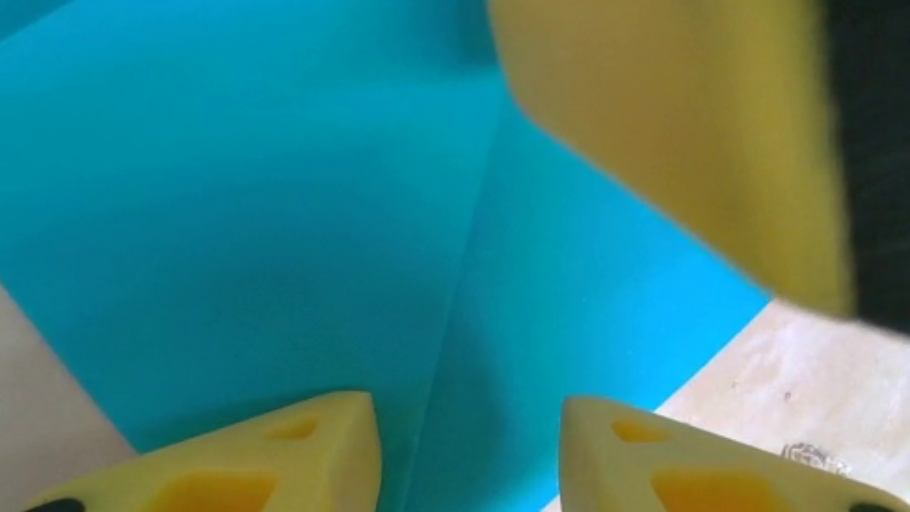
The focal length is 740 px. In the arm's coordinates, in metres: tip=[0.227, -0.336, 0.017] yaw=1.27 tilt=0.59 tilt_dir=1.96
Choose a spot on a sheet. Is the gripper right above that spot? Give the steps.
Sheet: at (248, 136)
Spot straight below the gripper: (446, 411)
Error right in the picture ≈ -0.025 m
Error up in the picture ≈ 0.037 m
Picture right, in the arm's axes = (cos(yaw), sin(yaw)) = (cos(1.27), sin(1.27)) = (0.296, 0.955)
Picture up, in the arm's axes = (-sin(yaw), cos(yaw)) = (-0.955, 0.296)
Move = error right × picture right + error up × picture up = -0.025 × (0.296, 0.955) + 0.037 × (-0.955, 0.296) = (-0.043, -0.013) m
Goal = tip + move = (0.227, -0.336) + (-0.043, -0.013) = (0.184, -0.349) m
Distance to move = √((-0.043)² + (-0.013)²) = 0.045 m
Lined up (within 0.02 m)? 0.045 ≥ 0.02, so no
